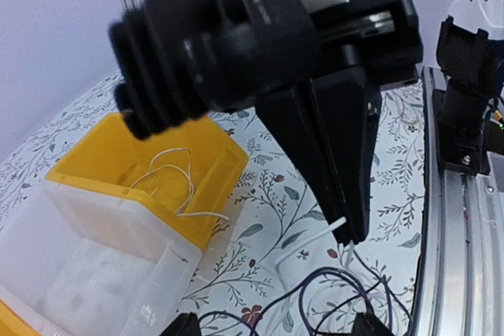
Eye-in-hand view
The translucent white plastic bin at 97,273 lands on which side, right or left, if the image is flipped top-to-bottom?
Left.
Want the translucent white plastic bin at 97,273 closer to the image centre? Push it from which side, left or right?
Left.
